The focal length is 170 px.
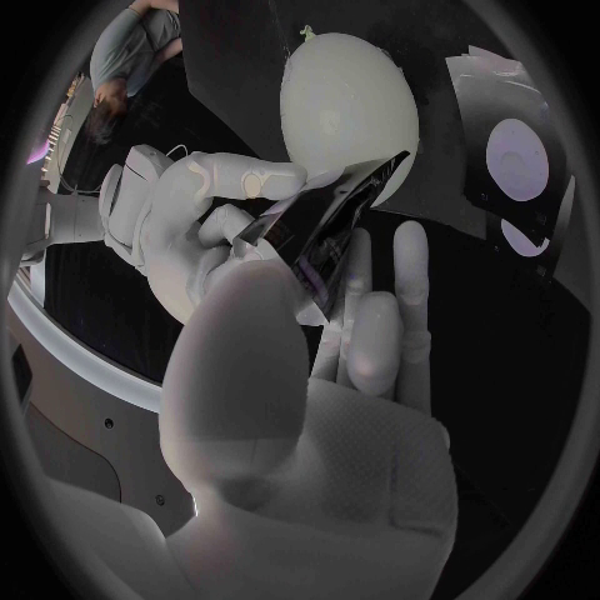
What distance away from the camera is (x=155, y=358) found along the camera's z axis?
100.8 cm

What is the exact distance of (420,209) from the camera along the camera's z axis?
264mm

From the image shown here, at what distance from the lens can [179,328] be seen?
1.006m

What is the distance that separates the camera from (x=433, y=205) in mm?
233

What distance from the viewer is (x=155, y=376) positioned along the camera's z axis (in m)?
1.042

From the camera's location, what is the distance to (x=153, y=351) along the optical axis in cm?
98.5

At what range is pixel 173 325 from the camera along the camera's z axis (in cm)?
100.2

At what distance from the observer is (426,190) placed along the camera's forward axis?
0.221 metres

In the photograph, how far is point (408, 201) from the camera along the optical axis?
275mm
